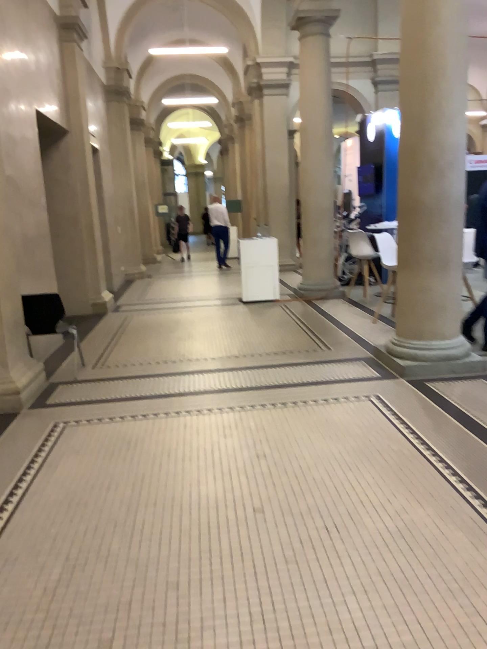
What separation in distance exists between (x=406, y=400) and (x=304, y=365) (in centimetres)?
112

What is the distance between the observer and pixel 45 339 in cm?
477

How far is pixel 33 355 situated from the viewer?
462 cm

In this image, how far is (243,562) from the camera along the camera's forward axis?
89.1 inches

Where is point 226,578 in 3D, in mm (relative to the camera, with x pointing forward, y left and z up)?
(2176, 67, -1051)

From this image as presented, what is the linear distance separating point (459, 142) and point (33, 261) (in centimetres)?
369

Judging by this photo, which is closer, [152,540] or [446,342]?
[152,540]

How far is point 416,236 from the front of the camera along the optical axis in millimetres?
4453

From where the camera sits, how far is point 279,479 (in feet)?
9.71

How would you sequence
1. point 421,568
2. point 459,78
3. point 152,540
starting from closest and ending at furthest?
point 421,568 < point 152,540 < point 459,78

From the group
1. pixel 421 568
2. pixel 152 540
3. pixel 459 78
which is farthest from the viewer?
pixel 459 78

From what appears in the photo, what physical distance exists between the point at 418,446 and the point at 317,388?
1267 millimetres

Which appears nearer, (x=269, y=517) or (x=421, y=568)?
(x=421, y=568)

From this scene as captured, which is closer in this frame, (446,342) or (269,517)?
(269,517)

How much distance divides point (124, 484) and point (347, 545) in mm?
1280

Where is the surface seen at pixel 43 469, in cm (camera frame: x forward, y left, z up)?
(322, 119, -91)

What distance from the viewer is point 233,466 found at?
3137 millimetres

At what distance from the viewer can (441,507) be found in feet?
8.51

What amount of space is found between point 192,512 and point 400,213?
9.85 feet

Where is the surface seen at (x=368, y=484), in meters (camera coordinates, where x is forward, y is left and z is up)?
(2.85, -0.66, -0.88)

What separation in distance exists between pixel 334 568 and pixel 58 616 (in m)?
1.09

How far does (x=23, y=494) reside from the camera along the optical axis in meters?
2.94

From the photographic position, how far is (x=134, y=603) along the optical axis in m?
2.06
